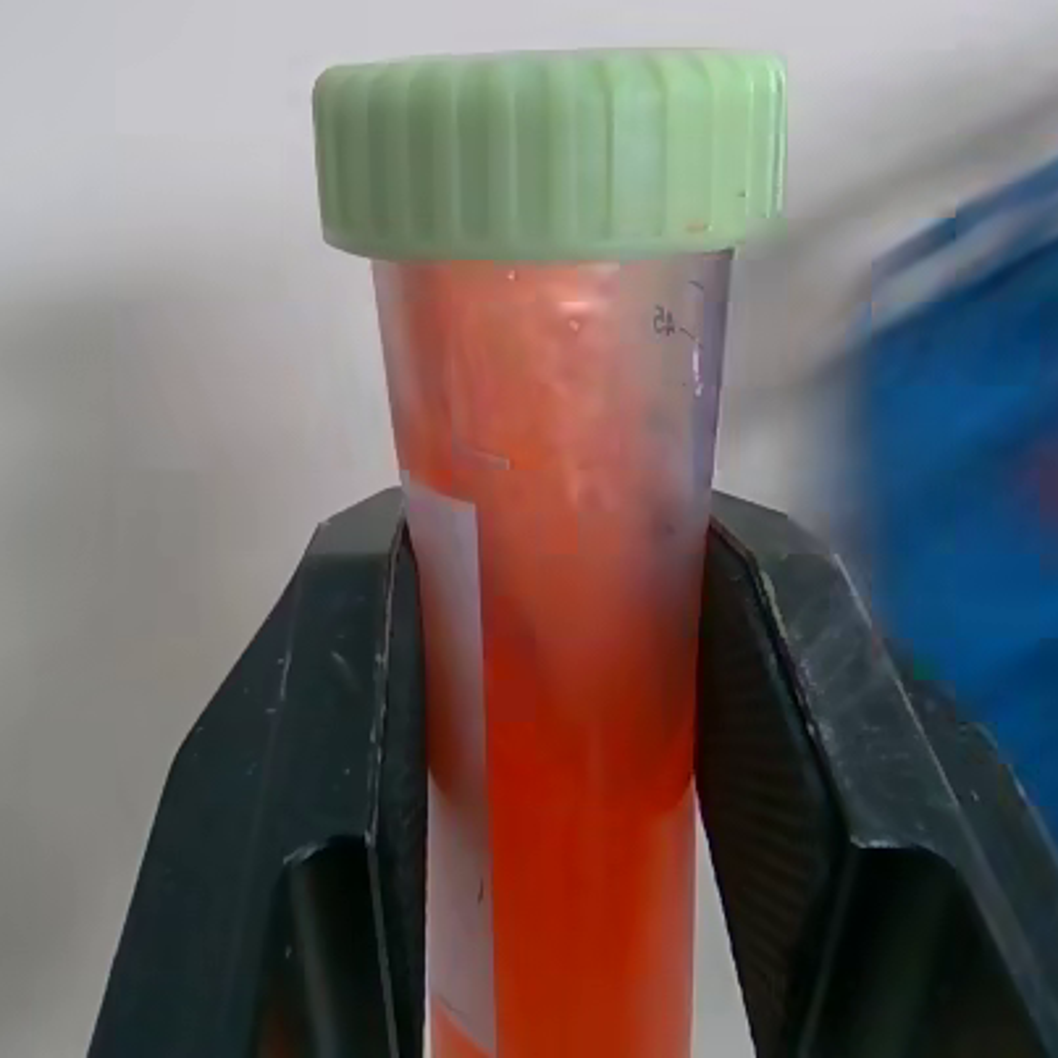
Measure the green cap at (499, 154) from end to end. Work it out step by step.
Actual size ≈ 3.2 cm
Edge pixels: (318, 154), (783, 154)
Apparent size = 783 − 318 = 465 px
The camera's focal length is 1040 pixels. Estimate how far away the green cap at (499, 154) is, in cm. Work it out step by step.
Distance = focal length × actual size / apparent size = 1040 × 3.2 / 465 = 7.2 cm
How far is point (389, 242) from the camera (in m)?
0.072
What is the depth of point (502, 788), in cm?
8.2
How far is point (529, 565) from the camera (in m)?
0.076
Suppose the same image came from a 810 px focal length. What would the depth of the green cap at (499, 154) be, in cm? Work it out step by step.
Distance = focal length × actual size / apparent size = 810 × 3.2 / 465 = 5.6 cm
